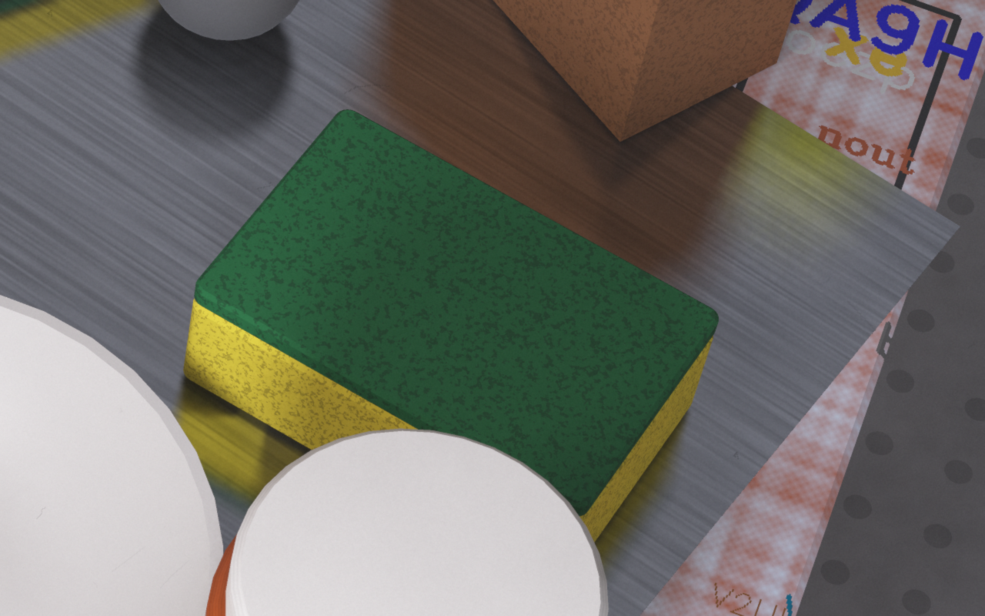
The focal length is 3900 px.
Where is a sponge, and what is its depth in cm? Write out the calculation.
Position in the image: (444, 320)
Edge pixels: (240, 229), (653, 457)
Size in the image = √((653 - 240)² + (457 - 229)²) = 472 px
Actual size ≈ 11.5 cm
Distance = focal length · actual size / size in the image = 3900 · 11.5 / 472 = 95.0 cm
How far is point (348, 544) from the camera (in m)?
0.801
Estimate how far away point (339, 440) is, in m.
0.817
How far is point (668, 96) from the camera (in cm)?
102.0
